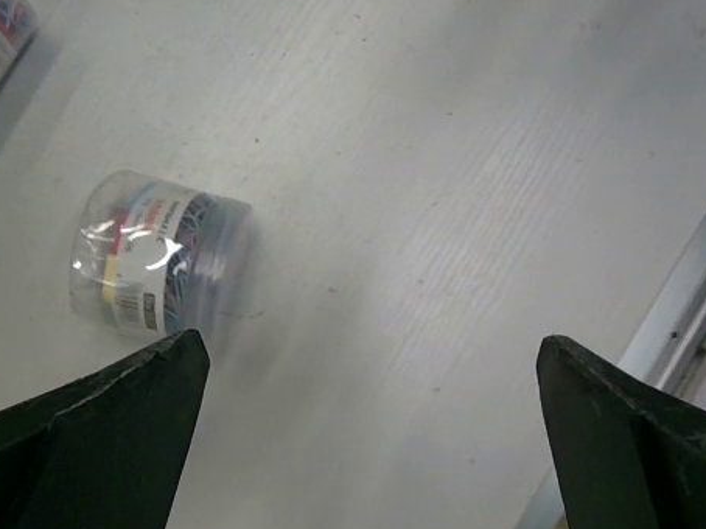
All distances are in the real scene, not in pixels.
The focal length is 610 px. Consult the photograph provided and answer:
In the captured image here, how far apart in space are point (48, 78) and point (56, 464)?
212mm

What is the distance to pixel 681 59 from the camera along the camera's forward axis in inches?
11.40

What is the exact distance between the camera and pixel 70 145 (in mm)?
257

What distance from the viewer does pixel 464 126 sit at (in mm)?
276

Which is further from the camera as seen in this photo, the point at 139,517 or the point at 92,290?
the point at 92,290

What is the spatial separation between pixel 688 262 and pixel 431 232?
13.3cm

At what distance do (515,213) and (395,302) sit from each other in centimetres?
6.9

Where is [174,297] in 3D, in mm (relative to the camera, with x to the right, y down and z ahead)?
(-60, 11, 209)

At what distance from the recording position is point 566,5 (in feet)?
0.927

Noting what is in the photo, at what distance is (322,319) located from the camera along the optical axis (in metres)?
0.269

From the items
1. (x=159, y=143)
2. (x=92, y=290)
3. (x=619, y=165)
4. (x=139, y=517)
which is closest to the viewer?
(x=139, y=517)

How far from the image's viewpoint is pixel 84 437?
9.8 centimetres

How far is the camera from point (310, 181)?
0.268 m

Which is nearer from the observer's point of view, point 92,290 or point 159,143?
point 92,290

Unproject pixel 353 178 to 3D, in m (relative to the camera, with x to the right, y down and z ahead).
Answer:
(0.001, -0.038, 0.270)

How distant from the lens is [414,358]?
0.273m

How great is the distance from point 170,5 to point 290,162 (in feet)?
0.267

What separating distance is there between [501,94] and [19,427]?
0.243 m

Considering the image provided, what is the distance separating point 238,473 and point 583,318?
0.173 m

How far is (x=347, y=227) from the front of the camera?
0.270 metres

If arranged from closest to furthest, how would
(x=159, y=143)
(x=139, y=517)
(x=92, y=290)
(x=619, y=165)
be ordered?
(x=139, y=517) → (x=92, y=290) → (x=159, y=143) → (x=619, y=165)

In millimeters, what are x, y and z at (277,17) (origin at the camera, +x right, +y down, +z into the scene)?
(-32, -106, 267)

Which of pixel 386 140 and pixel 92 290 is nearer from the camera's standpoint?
pixel 92 290
